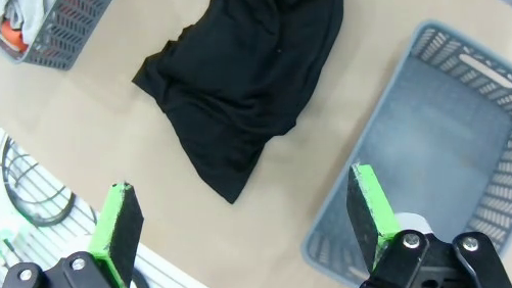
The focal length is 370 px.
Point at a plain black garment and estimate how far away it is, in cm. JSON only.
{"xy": [233, 84], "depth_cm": 49.1}
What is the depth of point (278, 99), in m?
0.498
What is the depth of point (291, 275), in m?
0.489
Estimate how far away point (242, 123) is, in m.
0.492
